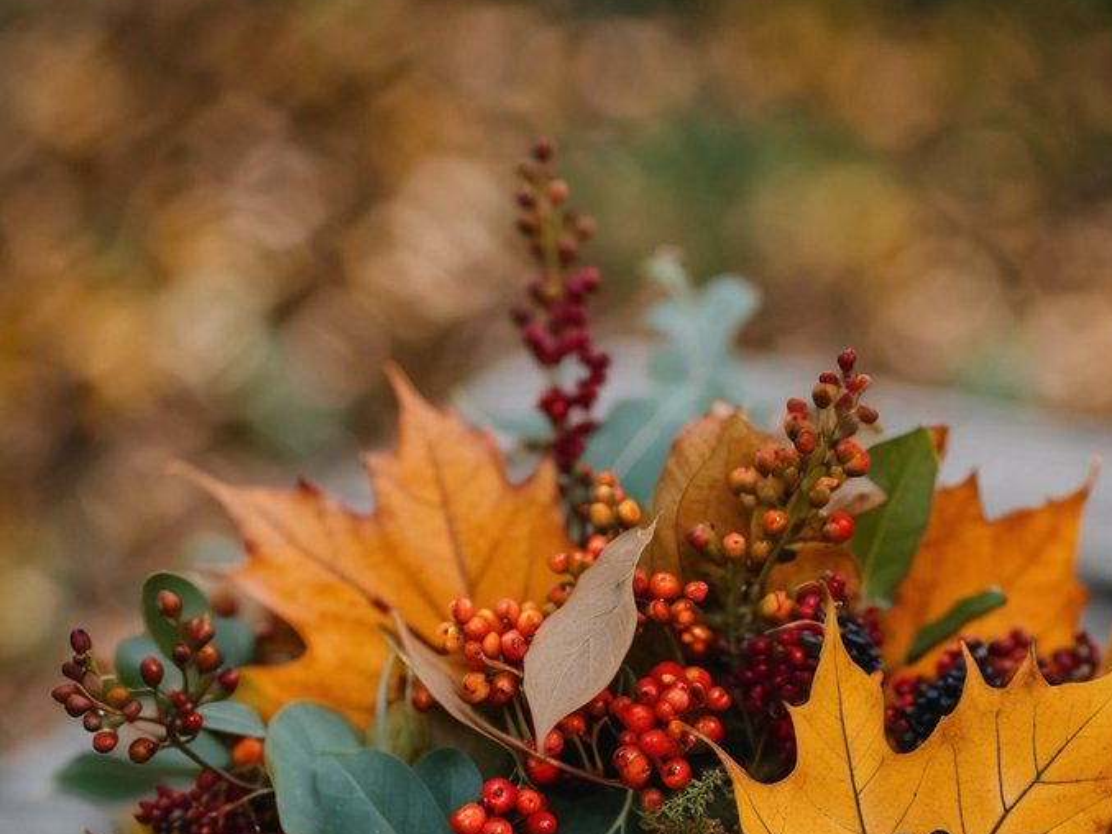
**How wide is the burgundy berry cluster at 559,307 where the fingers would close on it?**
2.3 centimetres

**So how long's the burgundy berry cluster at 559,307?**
8.9 centimetres

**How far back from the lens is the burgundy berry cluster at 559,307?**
72.8 centimetres

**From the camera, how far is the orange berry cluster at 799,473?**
63.7 centimetres

